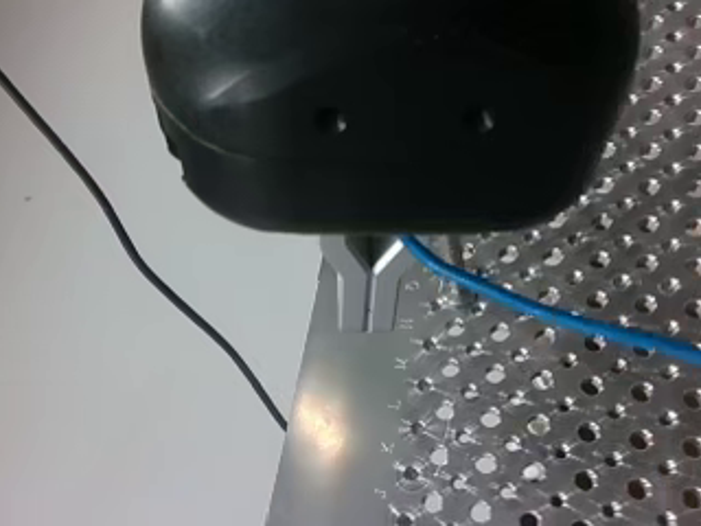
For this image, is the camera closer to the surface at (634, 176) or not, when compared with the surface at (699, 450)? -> No
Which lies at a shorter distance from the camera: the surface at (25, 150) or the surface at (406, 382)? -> The surface at (406, 382)
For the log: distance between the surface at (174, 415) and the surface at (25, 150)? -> ~66.1 cm
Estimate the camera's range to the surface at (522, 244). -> ~32.6 cm
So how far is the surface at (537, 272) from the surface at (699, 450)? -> ~9.9 cm
